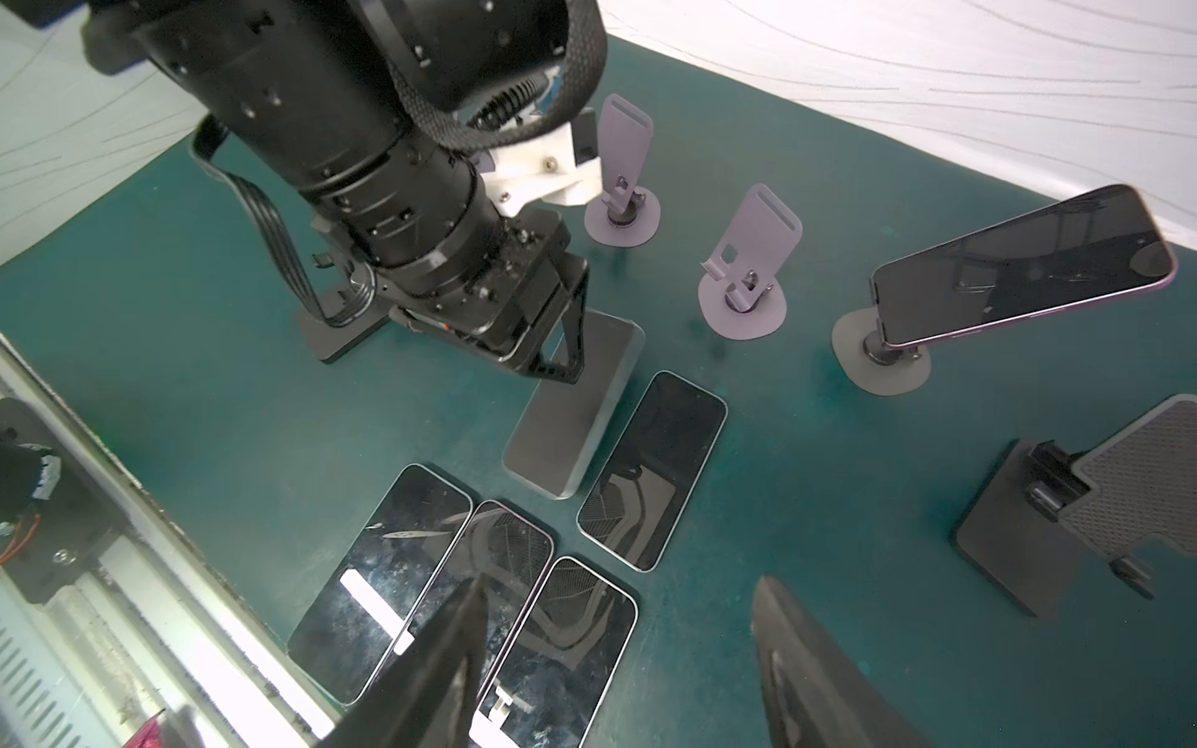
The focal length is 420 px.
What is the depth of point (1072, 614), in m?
0.297
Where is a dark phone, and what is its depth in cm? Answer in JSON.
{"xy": [1086, 250], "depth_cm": 25.9}
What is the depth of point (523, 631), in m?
0.302
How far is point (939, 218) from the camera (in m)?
0.451
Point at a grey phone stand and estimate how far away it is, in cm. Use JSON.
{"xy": [742, 300], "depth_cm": 36.1}
